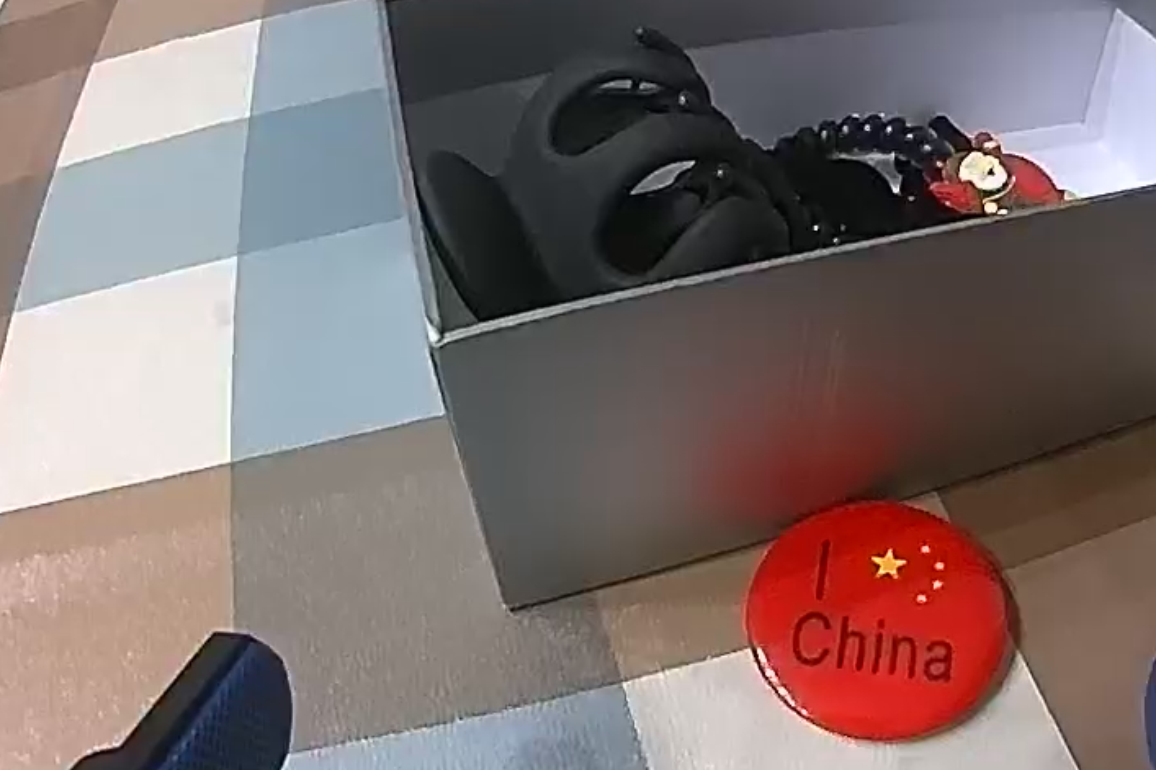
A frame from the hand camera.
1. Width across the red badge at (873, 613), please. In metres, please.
Around 0.043m.
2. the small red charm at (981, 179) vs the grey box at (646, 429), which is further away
The small red charm.
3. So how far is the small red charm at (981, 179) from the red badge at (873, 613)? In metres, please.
Around 0.093m.
